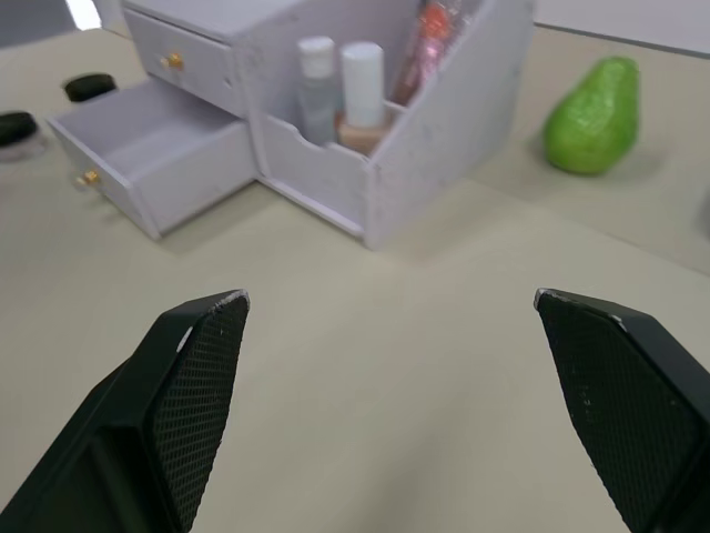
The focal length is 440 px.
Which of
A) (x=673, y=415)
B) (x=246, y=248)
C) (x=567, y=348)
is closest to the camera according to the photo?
(x=673, y=415)

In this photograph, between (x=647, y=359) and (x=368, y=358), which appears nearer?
(x=647, y=359)

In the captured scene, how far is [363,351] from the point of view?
245 millimetres

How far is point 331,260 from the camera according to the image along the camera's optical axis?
0.30 meters

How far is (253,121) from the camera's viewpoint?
0.32 metres

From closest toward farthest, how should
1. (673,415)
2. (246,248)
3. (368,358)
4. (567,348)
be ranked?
1. (673,415)
2. (567,348)
3. (368,358)
4. (246,248)

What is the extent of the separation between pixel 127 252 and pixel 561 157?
0.34m

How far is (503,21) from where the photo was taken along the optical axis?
0.30m

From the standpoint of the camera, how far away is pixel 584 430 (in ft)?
0.27

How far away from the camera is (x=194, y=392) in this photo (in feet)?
0.23

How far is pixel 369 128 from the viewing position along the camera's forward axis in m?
0.28

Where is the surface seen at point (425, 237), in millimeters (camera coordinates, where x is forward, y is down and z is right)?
(313, -18, 49)

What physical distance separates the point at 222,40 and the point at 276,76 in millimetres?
43

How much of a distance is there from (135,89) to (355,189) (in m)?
0.24

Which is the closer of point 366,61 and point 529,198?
point 366,61

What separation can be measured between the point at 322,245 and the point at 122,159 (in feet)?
0.70

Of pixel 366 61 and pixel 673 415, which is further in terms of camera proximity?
pixel 366 61

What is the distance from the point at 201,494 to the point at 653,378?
7.4cm

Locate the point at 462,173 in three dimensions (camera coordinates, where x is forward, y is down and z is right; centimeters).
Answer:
(35.8, -7.3, 8.6)

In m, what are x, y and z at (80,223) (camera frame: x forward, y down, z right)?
(0.338, -0.030, -0.217)

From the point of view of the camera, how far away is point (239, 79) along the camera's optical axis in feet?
0.97

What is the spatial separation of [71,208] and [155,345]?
1.165 ft

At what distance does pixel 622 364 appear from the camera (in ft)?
0.23
